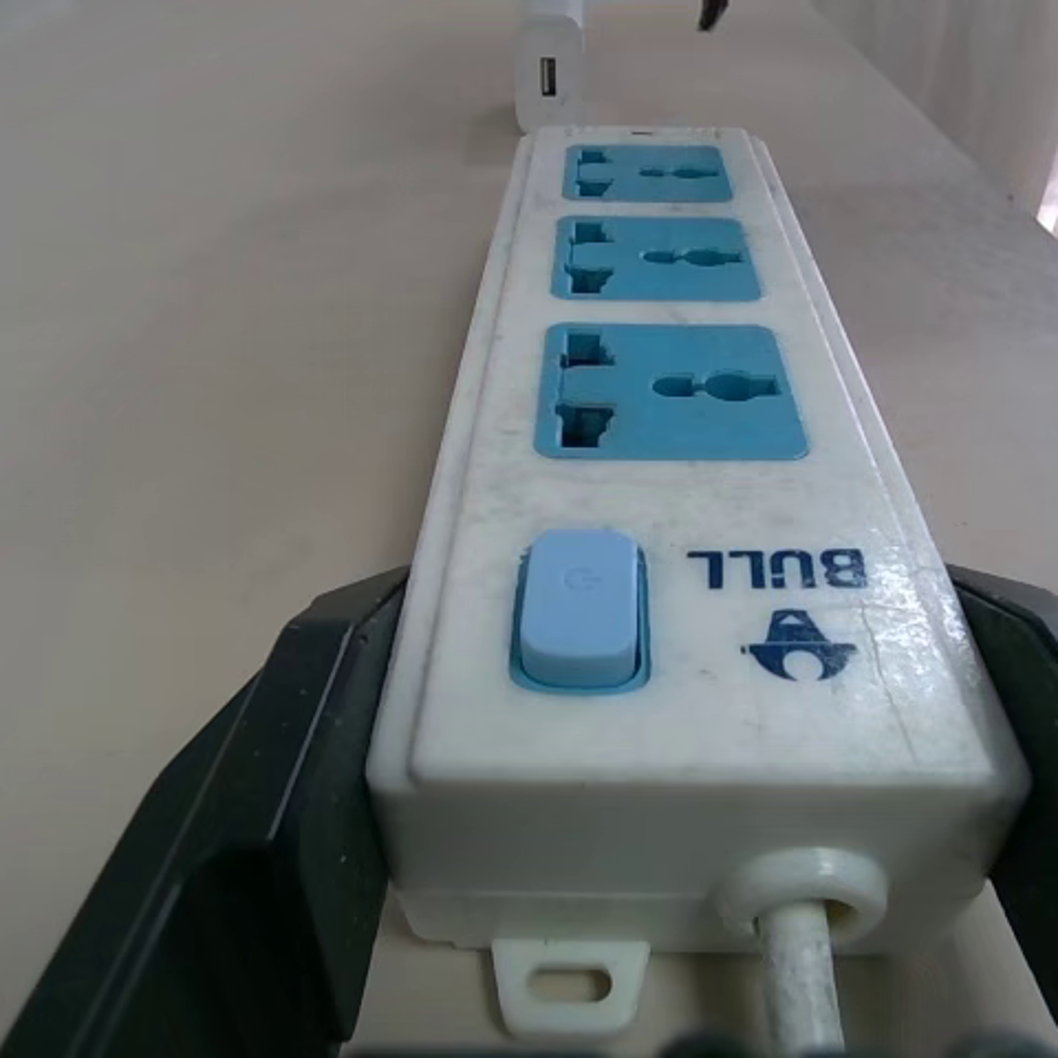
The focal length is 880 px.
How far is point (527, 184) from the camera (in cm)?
17.5
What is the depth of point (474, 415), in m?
0.114
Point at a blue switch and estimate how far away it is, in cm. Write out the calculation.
Location: (578, 607)
Edges: (519, 610), (640, 610)
Apparent span = 640 − 519 = 121 px
Physical span ≈ 1.1 cm
Distance from the camera = focal length × physical span ÷ apparent span = 880 × 1.1 ÷ 121 = 8.0 cm
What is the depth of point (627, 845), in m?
0.078
